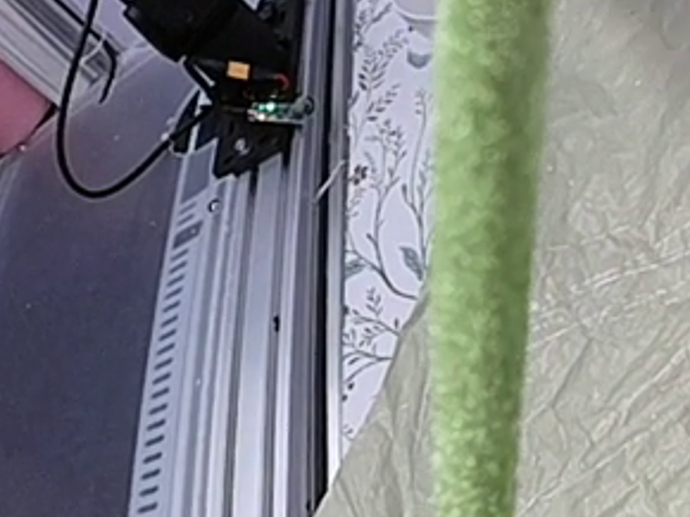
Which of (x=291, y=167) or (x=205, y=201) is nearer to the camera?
(x=291, y=167)

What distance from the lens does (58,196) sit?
0.781m

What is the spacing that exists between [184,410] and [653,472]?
0.291 meters

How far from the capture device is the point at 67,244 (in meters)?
0.708

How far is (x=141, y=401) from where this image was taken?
513 mm

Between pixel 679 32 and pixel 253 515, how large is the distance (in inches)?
12.14

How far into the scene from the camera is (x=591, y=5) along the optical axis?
350 millimetres

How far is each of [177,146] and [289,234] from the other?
0.674ft

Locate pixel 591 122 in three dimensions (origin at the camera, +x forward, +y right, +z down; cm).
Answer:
(34.1, 10.8, -5.9)

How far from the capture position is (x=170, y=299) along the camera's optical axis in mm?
551

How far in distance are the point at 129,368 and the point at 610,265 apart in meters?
0.346

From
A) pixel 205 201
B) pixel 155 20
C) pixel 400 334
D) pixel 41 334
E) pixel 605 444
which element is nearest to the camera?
pixel 605 444

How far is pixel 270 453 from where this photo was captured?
1.374ft

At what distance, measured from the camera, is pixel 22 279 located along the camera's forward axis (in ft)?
2.407

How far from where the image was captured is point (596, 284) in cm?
32.0

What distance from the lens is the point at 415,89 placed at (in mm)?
503

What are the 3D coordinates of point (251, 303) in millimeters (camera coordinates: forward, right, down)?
(493, -57, 28)

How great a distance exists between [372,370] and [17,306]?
44.0 centimetres

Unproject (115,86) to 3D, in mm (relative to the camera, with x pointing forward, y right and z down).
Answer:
(832, -248, -176)

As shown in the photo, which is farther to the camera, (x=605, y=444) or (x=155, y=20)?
(x=155, y=20)

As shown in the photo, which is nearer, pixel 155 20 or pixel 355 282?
pixel 355 282

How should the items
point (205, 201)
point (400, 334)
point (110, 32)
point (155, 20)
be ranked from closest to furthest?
point (400, 334) < point (155, 20) < point (205, 201) < point (110, 32)

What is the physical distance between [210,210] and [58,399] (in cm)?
18.5
